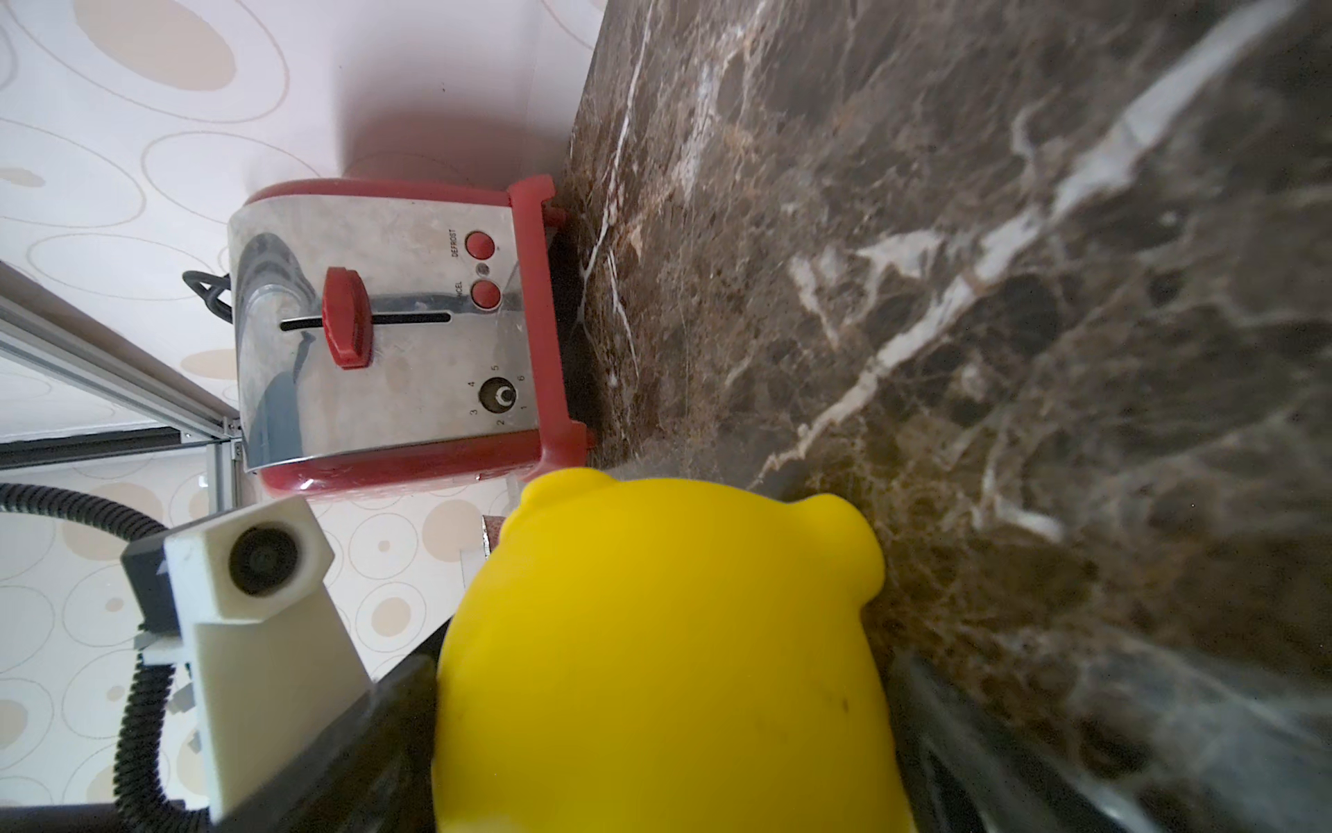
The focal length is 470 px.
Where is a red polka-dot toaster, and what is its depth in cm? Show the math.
Location: (399, 345)
Edge pixels: (398, 182), (417, 480)
Size in the image = sqrt((417 - 398)**2 + (480 - 182)**2) = 299 px
Actual size ~ 15.8 cm
Depth = focal length * actual size / size in the image = 470 * 15.8 / 299 = 24.8 cm
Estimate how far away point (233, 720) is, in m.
0.139
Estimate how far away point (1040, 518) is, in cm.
8.2
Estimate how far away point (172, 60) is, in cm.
25.7
